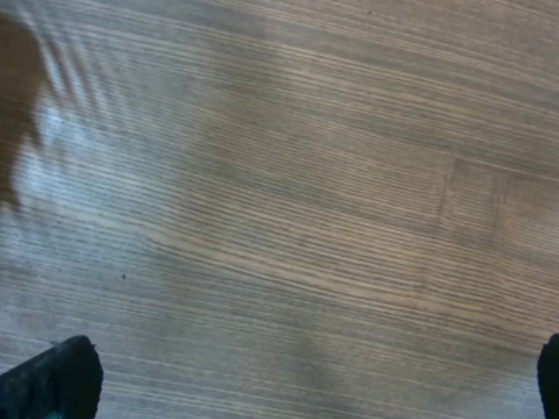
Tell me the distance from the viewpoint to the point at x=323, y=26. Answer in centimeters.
26.6 centimeters
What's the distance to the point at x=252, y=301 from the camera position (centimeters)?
24.8 centimeters
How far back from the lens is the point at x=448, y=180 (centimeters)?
26.0 centimeters
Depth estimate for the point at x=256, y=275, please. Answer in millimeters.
250 millimeters
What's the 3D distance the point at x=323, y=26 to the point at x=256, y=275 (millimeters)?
154 millimeters
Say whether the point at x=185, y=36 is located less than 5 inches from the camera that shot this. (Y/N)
N
